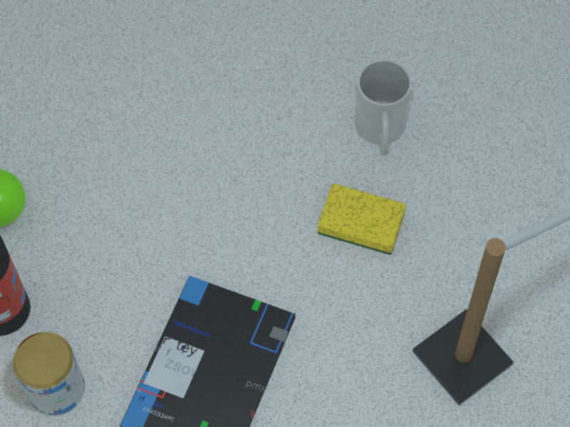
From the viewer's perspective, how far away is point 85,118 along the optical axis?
1.974 metres

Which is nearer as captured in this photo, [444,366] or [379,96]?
[444,366]

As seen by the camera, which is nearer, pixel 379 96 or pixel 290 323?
pixel 290 323

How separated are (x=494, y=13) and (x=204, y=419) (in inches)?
29.38

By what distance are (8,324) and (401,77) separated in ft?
2.038

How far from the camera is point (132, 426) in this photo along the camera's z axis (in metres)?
1.760

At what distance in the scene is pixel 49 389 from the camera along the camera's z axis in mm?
1690

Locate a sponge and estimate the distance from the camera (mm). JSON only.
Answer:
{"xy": [361, 218], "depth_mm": 1868}

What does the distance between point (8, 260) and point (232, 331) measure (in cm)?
30.8

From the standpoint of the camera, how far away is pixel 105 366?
1808 millimetres

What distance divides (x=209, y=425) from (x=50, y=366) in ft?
0.713

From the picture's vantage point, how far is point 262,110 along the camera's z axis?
77.85 inches

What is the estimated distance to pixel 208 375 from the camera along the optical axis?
1.790 m

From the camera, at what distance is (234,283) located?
1.859 metres

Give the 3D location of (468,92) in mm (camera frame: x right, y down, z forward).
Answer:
(262, -172, 1988)

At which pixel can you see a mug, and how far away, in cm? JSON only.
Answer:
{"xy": [383, 90], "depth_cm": 195.2}

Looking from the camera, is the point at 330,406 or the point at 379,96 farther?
the point at 379,96

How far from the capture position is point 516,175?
6.325 feet

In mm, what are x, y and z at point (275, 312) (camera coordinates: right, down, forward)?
(-13, 129, 1828)
